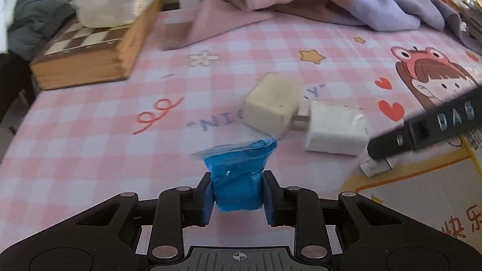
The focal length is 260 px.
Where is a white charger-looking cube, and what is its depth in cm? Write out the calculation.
Location: (273, 103)
Endpoints: (247, 95), (296, 112)
Size in pixels = √((296 - 247)² + (112 - 95)²) = 52 px
True size ≈ 4.5 cm
Distance = focal length · true size / size in pixels = 260 · 4.5 / 52 = 22.5 cm
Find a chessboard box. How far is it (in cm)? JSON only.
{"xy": [81, 55], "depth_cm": 25.8}
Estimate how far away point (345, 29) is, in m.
0.382
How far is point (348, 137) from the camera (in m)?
0.196
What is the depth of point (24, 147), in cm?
21.4
